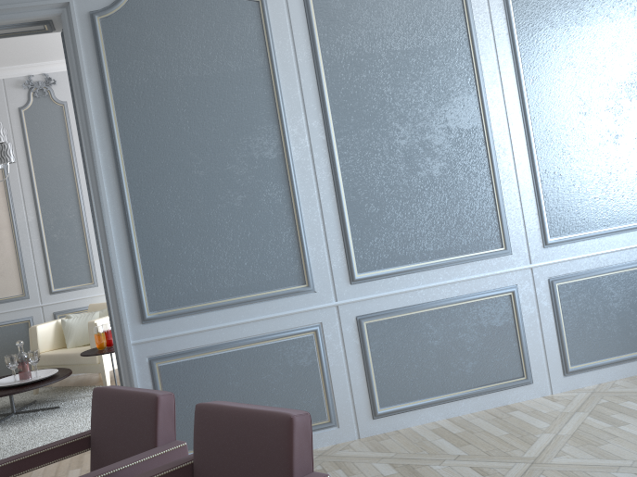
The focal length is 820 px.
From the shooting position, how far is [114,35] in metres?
3.71

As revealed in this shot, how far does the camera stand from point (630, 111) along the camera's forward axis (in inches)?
170

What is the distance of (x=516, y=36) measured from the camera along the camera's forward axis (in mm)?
4162

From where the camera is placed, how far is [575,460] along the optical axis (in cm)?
325

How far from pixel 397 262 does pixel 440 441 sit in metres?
0.86

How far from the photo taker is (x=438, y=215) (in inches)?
161

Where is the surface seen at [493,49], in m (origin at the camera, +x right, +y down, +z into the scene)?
(0.88, -0.95, 4.15)

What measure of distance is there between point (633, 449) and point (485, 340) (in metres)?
1.00

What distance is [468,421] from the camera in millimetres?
3987

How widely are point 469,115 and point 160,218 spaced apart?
1.61 meters

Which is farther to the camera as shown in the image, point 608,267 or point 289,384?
point 608,267

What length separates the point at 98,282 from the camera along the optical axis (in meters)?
7.22

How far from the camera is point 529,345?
13.8 ft

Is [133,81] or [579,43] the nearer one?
[133,81]

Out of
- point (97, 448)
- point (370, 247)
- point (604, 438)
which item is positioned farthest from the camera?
point (370, 247)

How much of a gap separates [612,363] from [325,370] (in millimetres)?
1515

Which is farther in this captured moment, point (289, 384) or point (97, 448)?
point (289, 384)

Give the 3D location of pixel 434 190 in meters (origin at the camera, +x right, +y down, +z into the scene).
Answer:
(0.57, -0.24, 4.07)

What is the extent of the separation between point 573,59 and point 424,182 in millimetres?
1032

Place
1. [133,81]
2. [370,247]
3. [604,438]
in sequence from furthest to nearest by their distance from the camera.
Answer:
[370,247] → [133,81] → [604,438]

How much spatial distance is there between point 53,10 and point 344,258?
177cm

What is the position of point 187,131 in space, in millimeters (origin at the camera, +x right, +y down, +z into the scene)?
(-607, -495, 3791)

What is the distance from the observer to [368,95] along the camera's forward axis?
3992 millimetres
